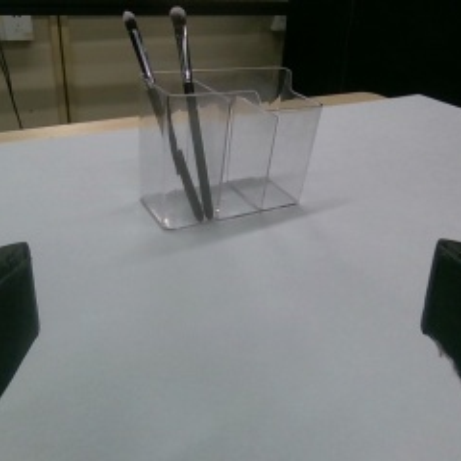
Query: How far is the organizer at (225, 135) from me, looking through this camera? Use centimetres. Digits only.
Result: 28.2
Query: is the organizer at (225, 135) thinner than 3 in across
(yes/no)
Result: no
